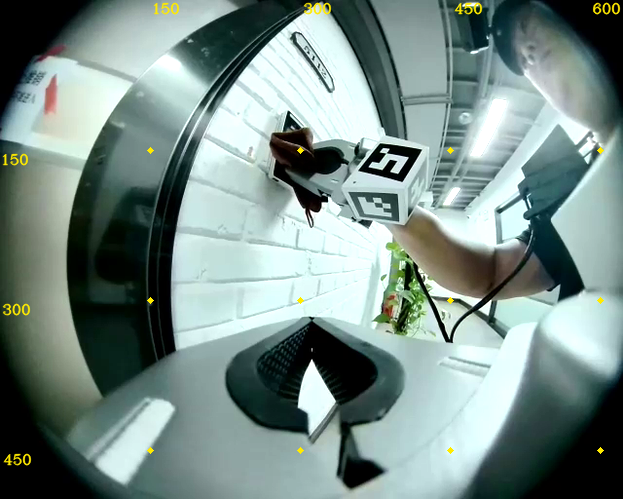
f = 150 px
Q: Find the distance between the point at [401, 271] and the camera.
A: approx. 135.7 cm
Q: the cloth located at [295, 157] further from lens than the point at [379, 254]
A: no
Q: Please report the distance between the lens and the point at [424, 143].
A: approx. 178.9 cm
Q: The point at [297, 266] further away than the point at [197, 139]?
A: yes
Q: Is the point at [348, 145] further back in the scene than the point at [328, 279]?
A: no
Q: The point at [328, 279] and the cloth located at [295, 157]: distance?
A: approx. 38.8 cm
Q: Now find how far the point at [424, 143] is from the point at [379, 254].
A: approx. 220.4 cm
